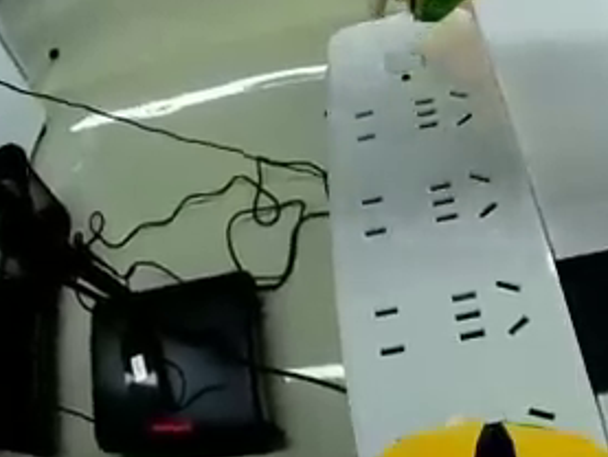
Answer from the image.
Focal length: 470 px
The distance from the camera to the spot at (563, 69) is 0.187 metres.
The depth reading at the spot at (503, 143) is 0.157 metres.
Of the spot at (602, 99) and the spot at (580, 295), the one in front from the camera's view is the spot at (580, 295).
